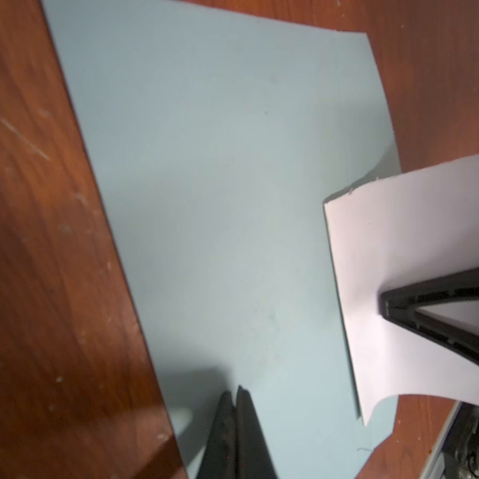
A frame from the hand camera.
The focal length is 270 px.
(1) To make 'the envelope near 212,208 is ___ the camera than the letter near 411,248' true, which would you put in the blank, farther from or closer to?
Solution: closer to
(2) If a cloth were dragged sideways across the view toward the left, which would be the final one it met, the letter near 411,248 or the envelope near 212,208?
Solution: the envelope
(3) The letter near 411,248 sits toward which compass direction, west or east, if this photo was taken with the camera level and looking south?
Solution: west
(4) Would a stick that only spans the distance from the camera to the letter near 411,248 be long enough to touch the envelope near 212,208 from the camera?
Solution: yes
